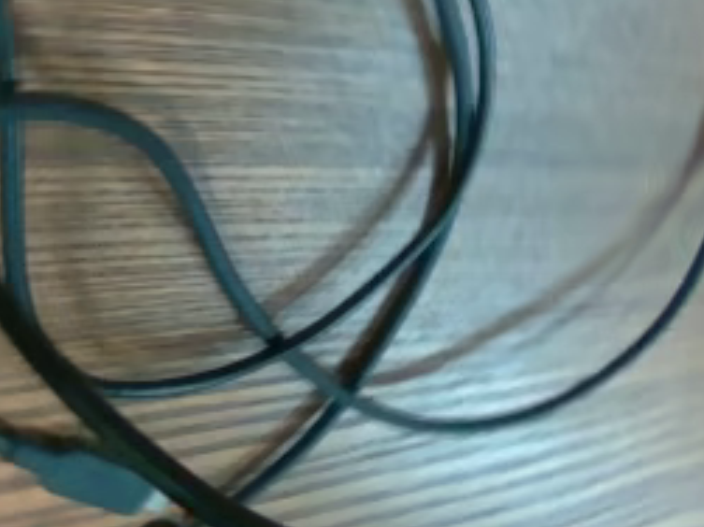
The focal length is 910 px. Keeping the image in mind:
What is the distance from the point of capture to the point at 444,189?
0.21 m

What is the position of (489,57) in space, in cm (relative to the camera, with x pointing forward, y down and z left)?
(20.1, -4.6, -3.1)

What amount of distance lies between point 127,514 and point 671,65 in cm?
17.4

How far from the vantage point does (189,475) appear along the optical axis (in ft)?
0.69

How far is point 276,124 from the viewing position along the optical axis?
0.18m

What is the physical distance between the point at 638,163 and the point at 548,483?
10.7 centimetres

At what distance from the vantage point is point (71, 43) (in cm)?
15.7

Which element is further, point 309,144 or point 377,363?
point 377,363

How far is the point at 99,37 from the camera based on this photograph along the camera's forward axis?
15.9cm

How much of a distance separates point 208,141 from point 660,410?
0.634ft

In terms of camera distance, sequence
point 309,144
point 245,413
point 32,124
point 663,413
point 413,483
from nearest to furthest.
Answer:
1. point 32,124
2. point 309,144
3. point 245,413
4. point 413,483
5. point 663,413

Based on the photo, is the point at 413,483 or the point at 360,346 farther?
the point at 413,483

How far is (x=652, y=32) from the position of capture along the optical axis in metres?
0.23

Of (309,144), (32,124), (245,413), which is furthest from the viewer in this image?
(245,413)

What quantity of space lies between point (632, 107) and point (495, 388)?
0.08 m

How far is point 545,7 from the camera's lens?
0.20 meters

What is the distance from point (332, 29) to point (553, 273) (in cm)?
10.0

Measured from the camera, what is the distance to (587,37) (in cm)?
21.5

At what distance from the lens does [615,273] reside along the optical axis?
258mm

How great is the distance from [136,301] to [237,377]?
3.2cm

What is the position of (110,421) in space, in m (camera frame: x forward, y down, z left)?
(0.194, 0.033, 0.051)

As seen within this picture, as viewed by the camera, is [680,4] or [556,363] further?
[556,363]

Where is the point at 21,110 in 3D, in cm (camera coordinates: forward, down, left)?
(15.7, -2.6, 5.7)
